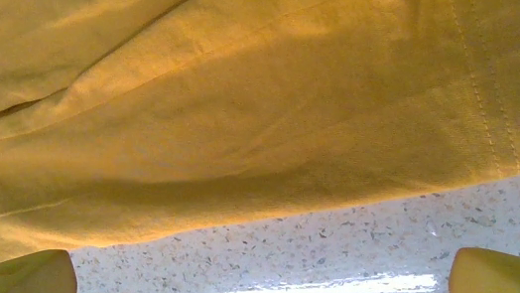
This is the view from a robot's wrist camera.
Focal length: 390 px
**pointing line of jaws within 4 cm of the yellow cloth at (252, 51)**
Yes

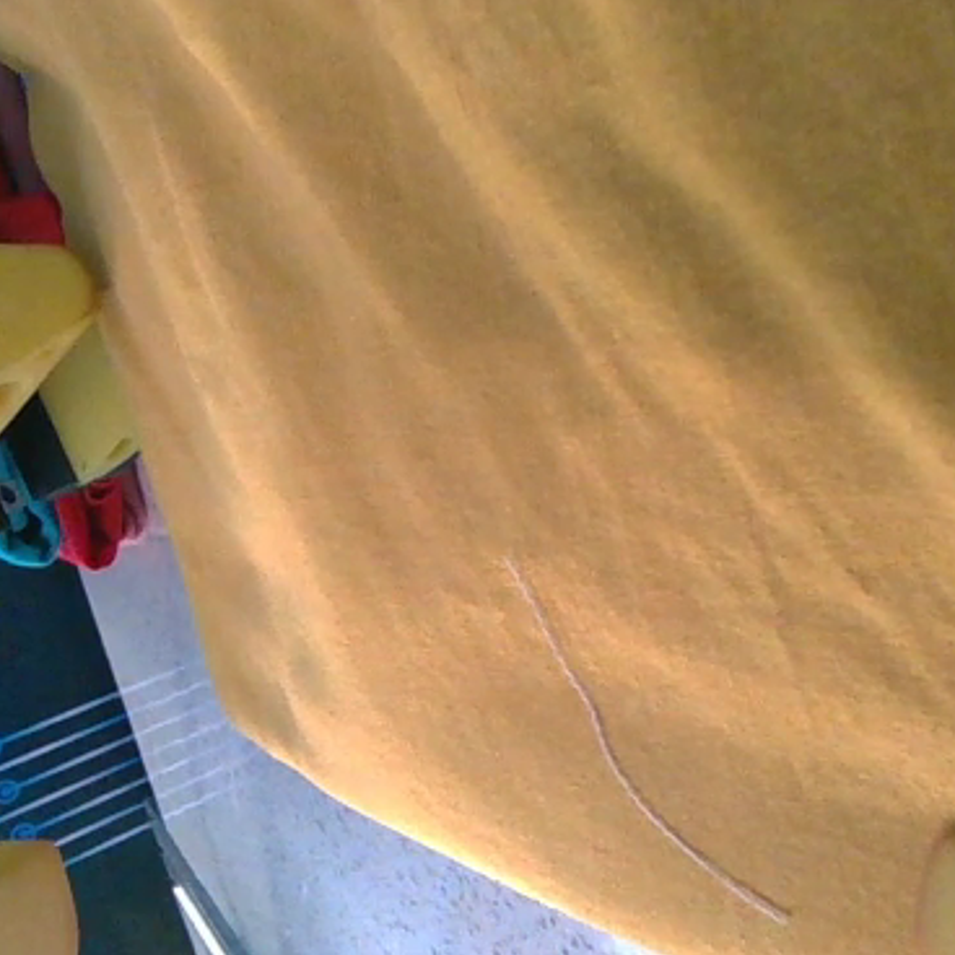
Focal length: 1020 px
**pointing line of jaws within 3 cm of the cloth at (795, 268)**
No

